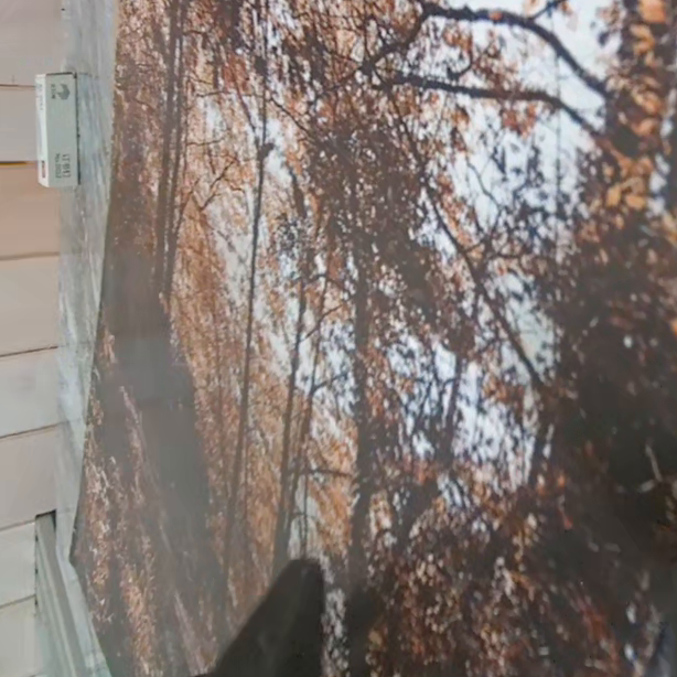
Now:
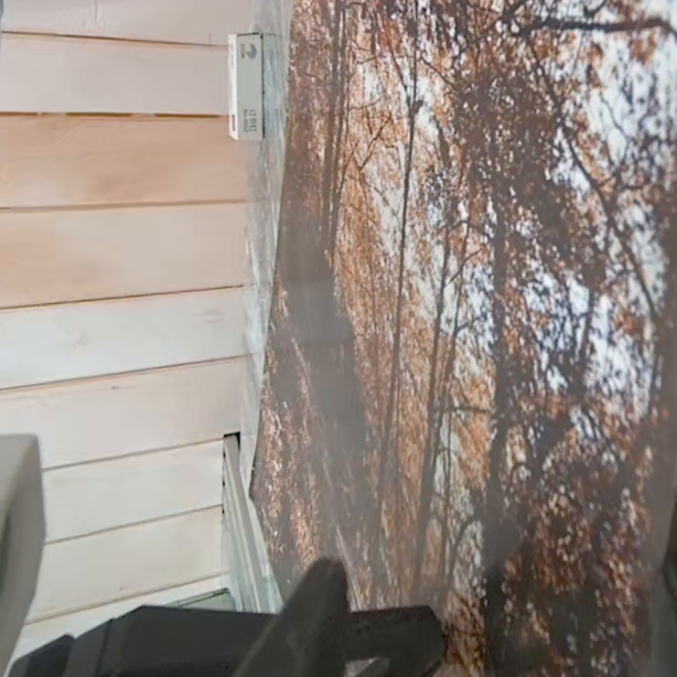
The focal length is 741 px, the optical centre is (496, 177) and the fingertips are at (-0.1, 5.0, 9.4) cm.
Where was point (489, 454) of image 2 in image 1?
[350, 520]
